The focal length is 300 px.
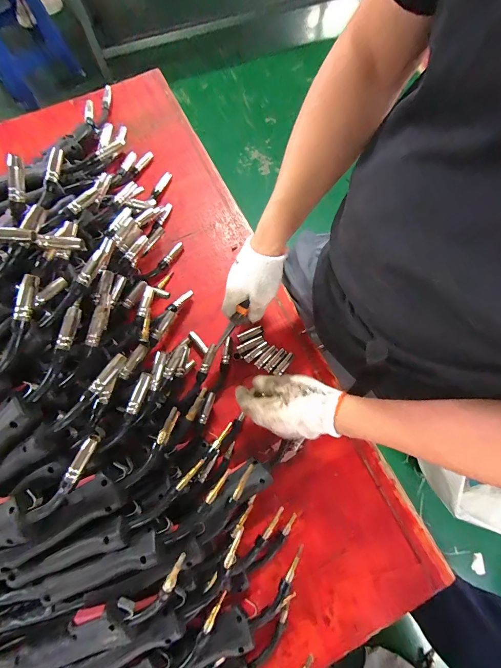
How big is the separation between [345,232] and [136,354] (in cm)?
31.7

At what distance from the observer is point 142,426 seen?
46.7 centimetres

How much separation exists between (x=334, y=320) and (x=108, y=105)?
0.737 m

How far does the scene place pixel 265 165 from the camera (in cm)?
158.6

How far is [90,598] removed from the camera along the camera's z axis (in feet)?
1.257

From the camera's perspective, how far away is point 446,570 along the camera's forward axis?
0.487 m

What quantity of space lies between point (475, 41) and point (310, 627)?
0.704 metres

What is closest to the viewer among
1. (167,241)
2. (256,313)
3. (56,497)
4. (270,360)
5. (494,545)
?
(56,497)

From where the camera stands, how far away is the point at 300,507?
1.673 ft

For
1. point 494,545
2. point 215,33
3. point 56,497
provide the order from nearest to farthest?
point 56,497
point 494,545
point 215,33

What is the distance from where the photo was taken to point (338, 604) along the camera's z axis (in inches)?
18.55

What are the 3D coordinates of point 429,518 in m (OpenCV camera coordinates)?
(0.734, 0.755, 1.249)

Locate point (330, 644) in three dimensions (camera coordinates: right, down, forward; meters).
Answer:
(0.122, 0.474, 0.465)

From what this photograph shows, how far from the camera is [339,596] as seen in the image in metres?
0.475

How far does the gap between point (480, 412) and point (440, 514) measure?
4.154 ft

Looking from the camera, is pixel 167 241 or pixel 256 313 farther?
pixel 167 241

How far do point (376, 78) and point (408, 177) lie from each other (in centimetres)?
17.3

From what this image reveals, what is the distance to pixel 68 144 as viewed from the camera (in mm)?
633

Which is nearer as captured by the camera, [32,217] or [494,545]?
[32,217]

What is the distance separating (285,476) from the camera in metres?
0.521

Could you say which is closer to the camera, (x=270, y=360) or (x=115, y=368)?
(x=115, y=368)

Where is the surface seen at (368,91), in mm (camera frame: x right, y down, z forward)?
(133, -274, 344)

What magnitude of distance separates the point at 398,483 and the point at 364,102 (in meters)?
0.560
